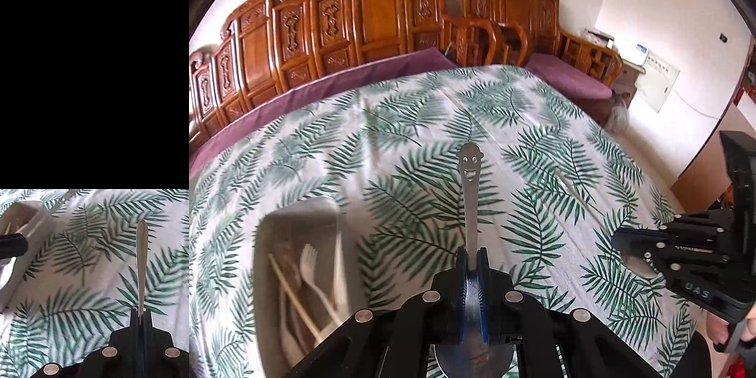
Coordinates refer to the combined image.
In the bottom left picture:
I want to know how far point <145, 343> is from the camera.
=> Looks like 9.0cm.
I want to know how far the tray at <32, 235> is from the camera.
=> Looks like 29.9cm.
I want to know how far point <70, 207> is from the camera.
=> Looks like 36.0cm.
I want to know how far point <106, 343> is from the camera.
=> Looks like 20.6cm.
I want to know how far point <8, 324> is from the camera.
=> Looks like 27.0cm.
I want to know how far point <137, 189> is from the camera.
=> Looks like 32.3cm.
